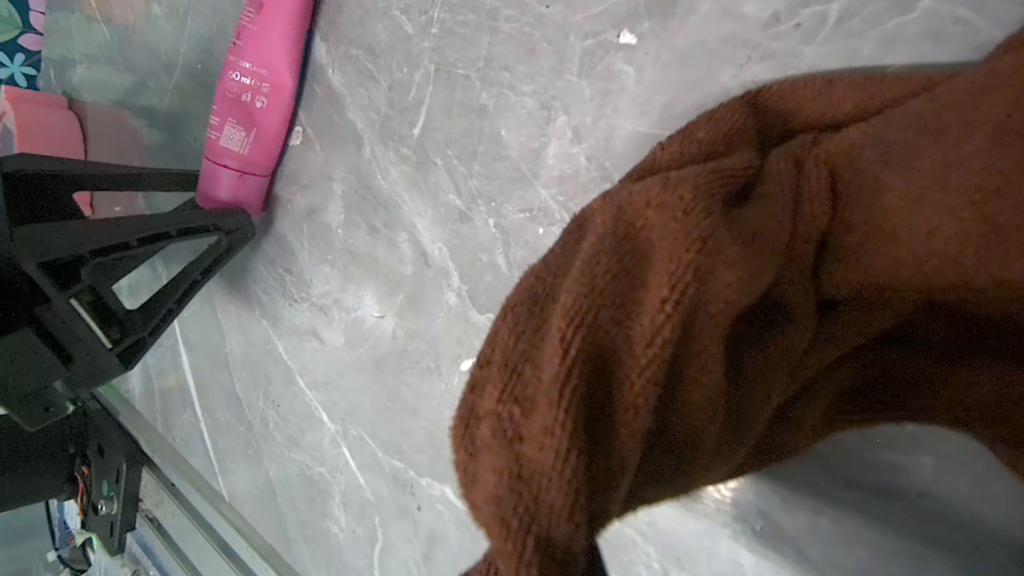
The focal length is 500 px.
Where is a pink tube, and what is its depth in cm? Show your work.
Position in the image: (257, 92)
Endpoints: (234, 38), (303, 54)
Apparent size = sqrt((303 - 234)^2 + (54 - 38)^2) = 71 px
Actual size: about 3.6 cm
Distance from the camera = focal length * actual size / apparent size = 500 * 3.6 / 71 = 25.4 cm
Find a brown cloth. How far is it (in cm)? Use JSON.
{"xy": [944, 249], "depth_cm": 9.3}
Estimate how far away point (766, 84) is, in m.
0.13
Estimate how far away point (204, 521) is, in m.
0.29
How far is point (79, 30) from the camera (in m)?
0.45
